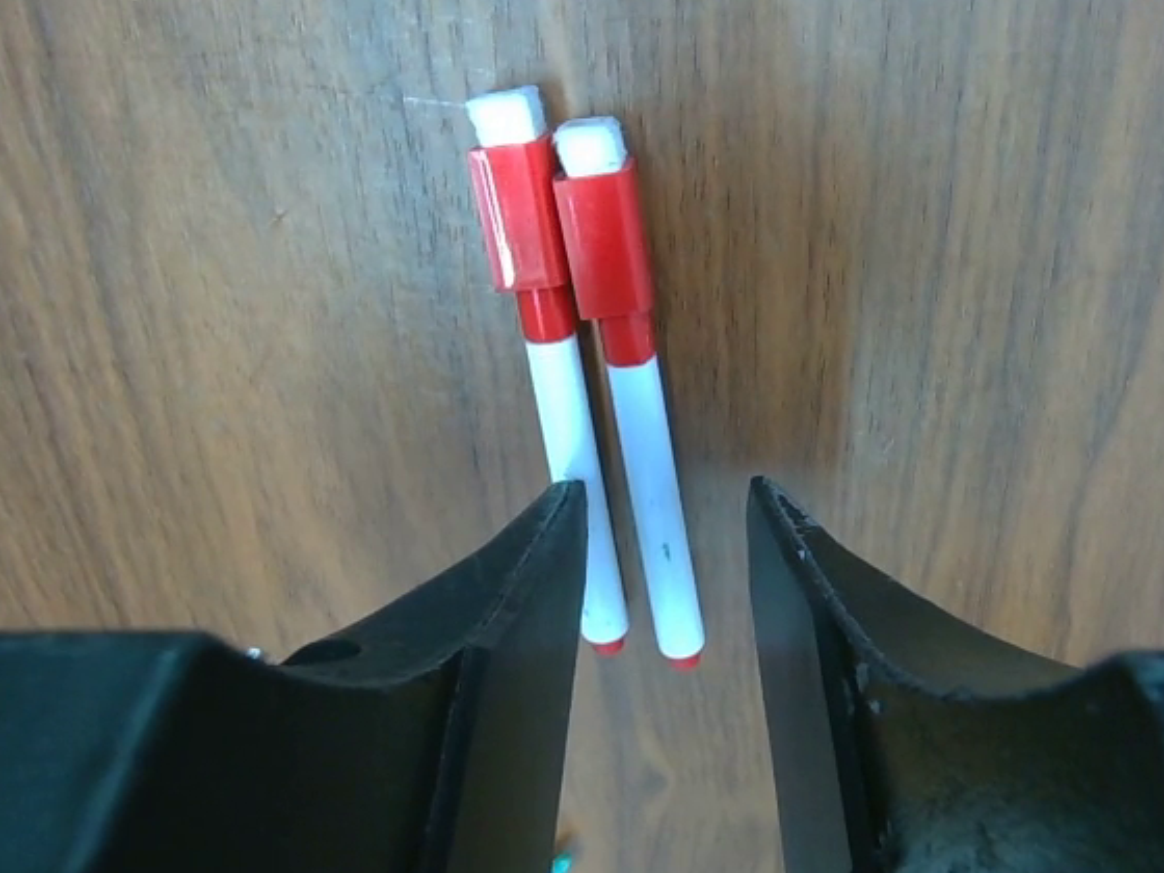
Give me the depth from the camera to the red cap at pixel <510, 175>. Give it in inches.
Around 5.0in.
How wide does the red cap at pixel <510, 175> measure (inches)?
Probably around 0.5in.
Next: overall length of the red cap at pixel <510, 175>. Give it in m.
Probably 0.033m.
